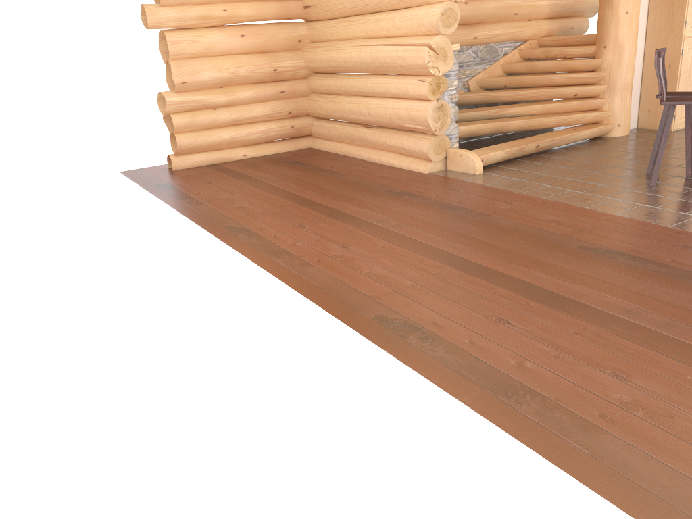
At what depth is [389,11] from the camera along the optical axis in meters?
7.81

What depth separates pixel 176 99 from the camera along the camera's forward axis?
8.69 metres

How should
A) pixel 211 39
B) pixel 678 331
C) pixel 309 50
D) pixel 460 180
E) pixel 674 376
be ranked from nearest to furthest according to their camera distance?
pixel 674 376, pixel 678 331, pixel 460 180, pixel 211 39, pixel 309 50

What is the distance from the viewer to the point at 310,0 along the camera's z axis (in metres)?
9.08

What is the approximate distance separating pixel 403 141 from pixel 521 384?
536 centimetres

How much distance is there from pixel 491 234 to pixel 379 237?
3.18ft

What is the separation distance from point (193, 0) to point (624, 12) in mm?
6054

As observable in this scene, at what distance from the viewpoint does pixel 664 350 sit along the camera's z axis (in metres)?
3.18

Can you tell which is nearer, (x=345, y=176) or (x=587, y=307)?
(x=587, y=307)

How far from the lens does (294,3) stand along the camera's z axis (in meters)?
9.27

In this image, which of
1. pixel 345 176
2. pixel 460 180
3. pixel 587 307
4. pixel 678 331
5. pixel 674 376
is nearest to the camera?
pixel 674 376

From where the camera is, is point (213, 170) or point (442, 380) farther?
point (213, 170)

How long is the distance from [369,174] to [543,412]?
5367 mm

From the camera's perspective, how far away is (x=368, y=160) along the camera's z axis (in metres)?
8.57

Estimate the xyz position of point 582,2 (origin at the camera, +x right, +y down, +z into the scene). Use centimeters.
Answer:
(385, -419, 977)

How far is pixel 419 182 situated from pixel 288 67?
138 inches

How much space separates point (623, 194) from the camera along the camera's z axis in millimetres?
6002

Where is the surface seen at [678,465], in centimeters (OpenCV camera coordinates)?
(131, 82, 237)

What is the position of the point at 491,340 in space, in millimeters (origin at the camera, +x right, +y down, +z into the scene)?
(830, 464, 3417)

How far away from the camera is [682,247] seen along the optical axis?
4551 millimetres

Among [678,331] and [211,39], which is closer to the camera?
[678,331]

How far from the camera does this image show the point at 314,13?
363 inches

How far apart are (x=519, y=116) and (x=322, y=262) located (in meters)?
5.17
